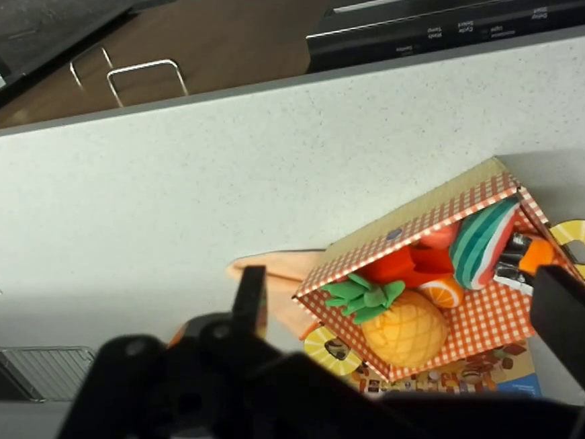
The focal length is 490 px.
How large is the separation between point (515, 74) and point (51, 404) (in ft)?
3.52

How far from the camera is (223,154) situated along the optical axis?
23.11 inches

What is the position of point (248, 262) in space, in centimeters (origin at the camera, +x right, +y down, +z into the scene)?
(-6.1, 6.0, 68.4)

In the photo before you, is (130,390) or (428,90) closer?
(130,390)

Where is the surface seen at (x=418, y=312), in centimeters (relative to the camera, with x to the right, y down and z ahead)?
(14.7, 10.9, 57.5)

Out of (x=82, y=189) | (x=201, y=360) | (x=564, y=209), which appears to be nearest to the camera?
(x=201, y=360)

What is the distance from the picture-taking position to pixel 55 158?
2.103ft

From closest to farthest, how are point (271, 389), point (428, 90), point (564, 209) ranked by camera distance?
1. point (271, 389)
2. point (428, 90)
3. point (564, 209)

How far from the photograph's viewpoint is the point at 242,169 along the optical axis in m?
0.59

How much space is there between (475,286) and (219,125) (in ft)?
1.12

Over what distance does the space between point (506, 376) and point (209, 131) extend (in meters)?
0.49

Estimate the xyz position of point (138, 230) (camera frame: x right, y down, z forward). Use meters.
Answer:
(-0.216, 0.016, 0.692)

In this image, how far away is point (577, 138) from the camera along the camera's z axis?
0.49 metres

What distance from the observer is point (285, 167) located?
58.0 cm

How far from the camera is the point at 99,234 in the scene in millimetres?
713

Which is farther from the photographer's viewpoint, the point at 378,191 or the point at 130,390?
the point at 378,191

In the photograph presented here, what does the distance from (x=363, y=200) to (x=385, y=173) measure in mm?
47

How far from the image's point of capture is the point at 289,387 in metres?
0.09

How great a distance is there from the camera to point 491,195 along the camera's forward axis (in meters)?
0.44

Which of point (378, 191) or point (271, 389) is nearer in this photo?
point (271, 389)

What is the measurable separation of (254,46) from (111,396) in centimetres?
68.2

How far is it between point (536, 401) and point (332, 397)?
0.135ft

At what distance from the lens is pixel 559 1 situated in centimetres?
47.4
